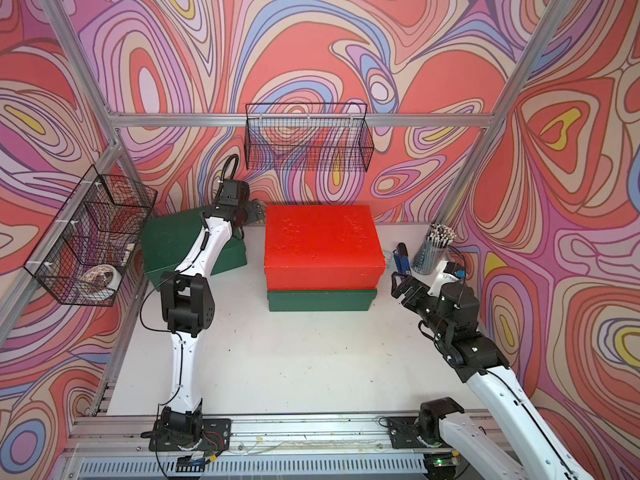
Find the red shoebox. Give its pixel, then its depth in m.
(305, 249), 0.830 m
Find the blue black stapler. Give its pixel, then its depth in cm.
(401, 256), 107.6 cm
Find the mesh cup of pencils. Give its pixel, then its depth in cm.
(429, 257), 100.4 cm
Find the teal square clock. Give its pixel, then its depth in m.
(389, 260), 1.079 m
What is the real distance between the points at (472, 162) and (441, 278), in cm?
58.3
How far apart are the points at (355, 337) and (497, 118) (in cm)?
79.8
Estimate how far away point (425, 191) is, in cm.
114.9
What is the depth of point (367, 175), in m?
1.100
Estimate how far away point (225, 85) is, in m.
0.860
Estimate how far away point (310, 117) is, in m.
0.879
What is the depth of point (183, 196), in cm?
115.5
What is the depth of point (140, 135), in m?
0.961
